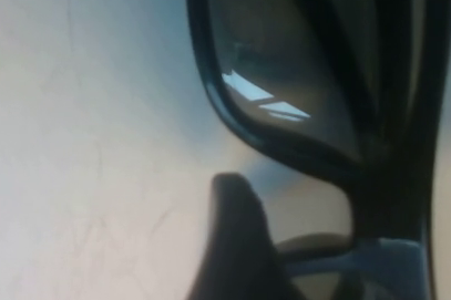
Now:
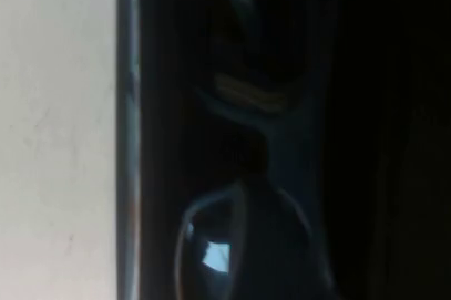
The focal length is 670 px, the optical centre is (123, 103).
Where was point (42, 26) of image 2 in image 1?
out of view
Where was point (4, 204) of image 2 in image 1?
out of view
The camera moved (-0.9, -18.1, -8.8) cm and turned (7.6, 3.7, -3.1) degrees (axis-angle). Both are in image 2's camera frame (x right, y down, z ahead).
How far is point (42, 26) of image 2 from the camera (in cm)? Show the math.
Match in image 1: out of view, so can't triangulate
Depth by eye: about 18.5 cm
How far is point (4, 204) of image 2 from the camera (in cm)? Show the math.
Match in image 1: out of view, so can't triangulate
Depth by eye: about 19.4 cm
